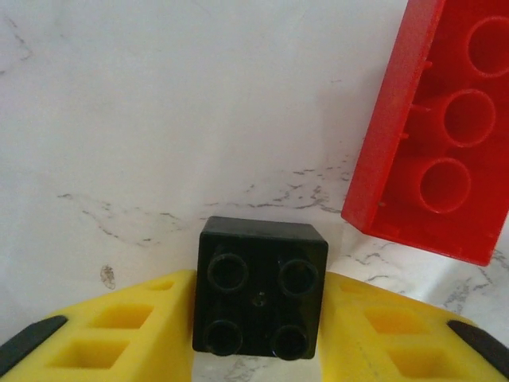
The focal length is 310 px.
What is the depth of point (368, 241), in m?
0.095
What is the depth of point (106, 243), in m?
0.094
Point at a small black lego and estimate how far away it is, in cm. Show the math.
Position in the image: (261, 286)
Opposite edges: (254, 355), (265, 221)
Span in the image = sqrt((265 - 254)^2 + (355 - 221)^2) = 134 px
Real span: about 3.6 cm
Distance = focal length * real span / span in the image = 310 * 3.6 / 134 = 8.3 cm
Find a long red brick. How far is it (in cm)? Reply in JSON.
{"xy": [433, 127], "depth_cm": 7.1}
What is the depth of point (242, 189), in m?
0.092
